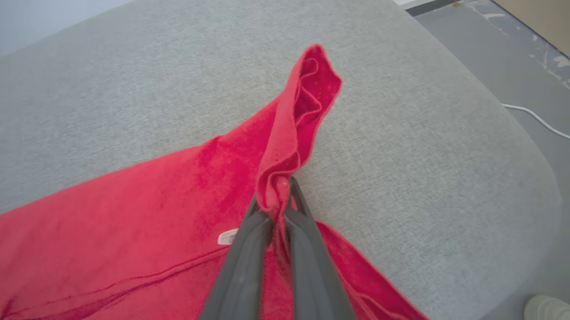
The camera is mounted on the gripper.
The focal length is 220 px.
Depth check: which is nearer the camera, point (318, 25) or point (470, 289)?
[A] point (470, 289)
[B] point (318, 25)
A
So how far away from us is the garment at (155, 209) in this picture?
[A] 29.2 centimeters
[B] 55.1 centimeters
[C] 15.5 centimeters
C
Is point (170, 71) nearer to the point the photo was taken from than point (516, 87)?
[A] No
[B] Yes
B
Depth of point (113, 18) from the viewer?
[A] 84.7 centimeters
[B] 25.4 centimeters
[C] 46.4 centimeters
B
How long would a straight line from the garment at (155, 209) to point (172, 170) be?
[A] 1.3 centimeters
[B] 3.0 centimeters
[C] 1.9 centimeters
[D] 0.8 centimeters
B
